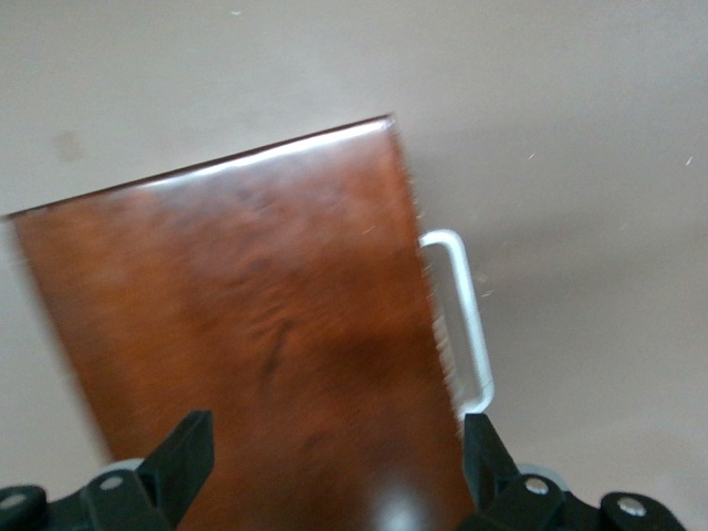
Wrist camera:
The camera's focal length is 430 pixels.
Input: Determine whether pixel (x=263, y=134) is positioned at a distance of less than 30 centimetres from the camera.
Output: no
Input: Determine whether the box located at (x=256, y=333) is positioned at a distance of less than 20 centimetres from the camera.
Output: no
Input: Determine whether pixel (x=453, y=318) is positioned at a distance of less than 32 centimetres from the camera.
Output: no
Input: Determine whether the handle located at (x=466, y=321) is positioned at a distance of less than 100 centimetres from the camera.
Output: yes
Input: Determine whether pixel (x=562, y=60) is positioned at a distance of less than 28 centimetres from the camera.
Output: no
Input: Determine whether pixel (x=174, y=512) is positioned at a distance of less than 20 centimetres from the camera.
Output: yes
